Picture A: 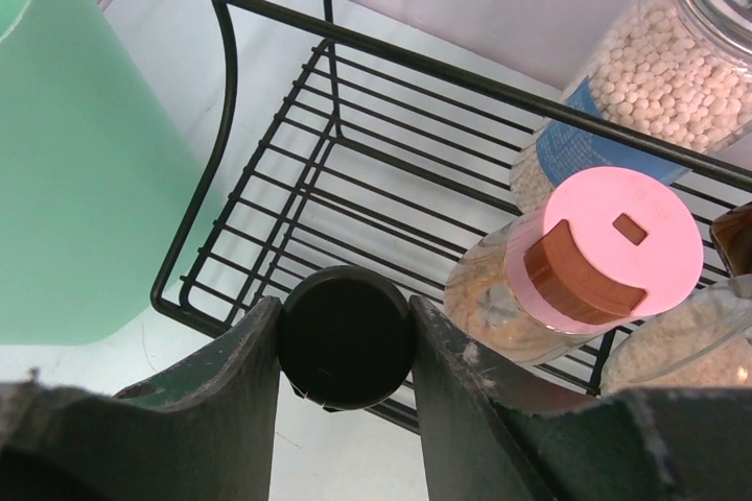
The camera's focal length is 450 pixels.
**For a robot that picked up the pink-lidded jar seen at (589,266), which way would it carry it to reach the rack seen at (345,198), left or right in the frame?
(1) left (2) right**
(1) left

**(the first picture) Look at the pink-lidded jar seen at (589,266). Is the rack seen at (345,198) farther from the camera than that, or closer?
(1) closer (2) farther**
(2) farther

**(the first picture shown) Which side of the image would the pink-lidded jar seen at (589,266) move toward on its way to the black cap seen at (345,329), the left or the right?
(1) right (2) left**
(2) left

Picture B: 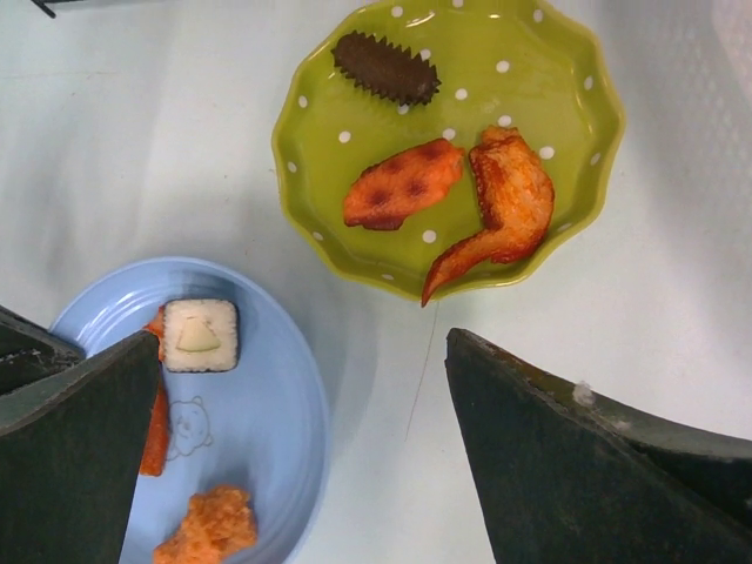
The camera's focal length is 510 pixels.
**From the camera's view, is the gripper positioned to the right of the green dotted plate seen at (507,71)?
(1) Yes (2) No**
(2) No

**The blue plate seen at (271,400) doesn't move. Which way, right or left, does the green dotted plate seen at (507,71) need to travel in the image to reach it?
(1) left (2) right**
(1) left

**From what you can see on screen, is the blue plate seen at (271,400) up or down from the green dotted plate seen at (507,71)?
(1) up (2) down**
(2) down

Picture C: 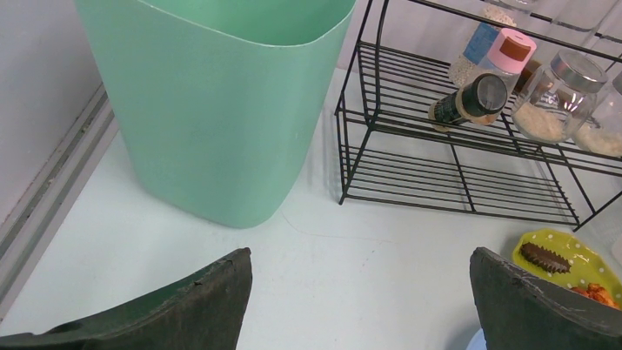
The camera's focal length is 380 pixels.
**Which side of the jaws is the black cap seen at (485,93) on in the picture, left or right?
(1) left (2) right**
(2) right

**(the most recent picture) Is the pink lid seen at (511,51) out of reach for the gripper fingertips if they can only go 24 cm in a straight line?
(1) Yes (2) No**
(1) Yes

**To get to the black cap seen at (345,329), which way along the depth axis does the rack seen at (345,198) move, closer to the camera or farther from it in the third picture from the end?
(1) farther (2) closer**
(2) closer

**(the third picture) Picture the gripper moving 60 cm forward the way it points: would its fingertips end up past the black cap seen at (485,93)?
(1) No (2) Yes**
(2) Yes

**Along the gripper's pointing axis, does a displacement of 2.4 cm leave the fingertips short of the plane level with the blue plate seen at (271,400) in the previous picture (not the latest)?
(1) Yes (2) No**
(1) Yes

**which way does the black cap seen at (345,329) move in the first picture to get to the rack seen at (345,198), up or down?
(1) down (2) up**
(2) up

